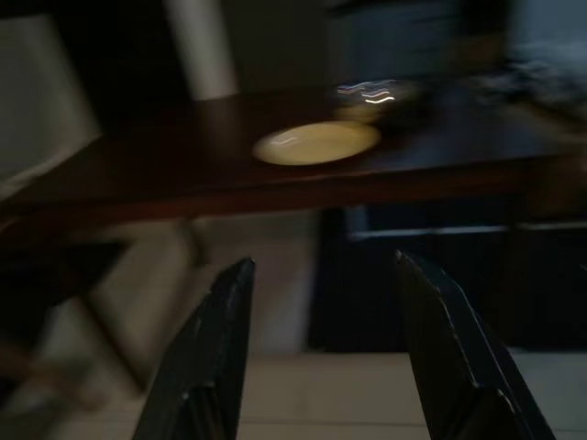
The real-world distance between the point at <147, 418> and the point at <205, 368> is approximately 12 millimeters.
The point at <147, 418> is at a depth of 61 millimeters.
Comparing how far the point at <438, 374> and the point at <370, 137> are from the camera, the nearer is the point at <438, 374>.
The distance of the point at <438, 374> from the point at <165, 390> is about 55 millimeters.
Measured from the camera, the point at <165, 390> is 66 millimeters away.
The range from the camera to the point at <195, 366> is 68 millimeters.
